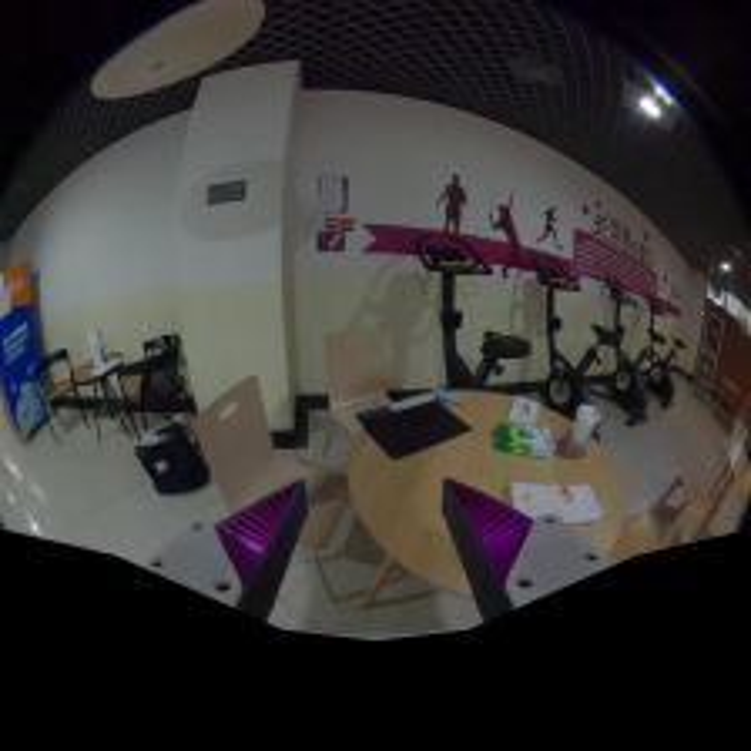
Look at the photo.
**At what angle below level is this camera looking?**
27 degrees

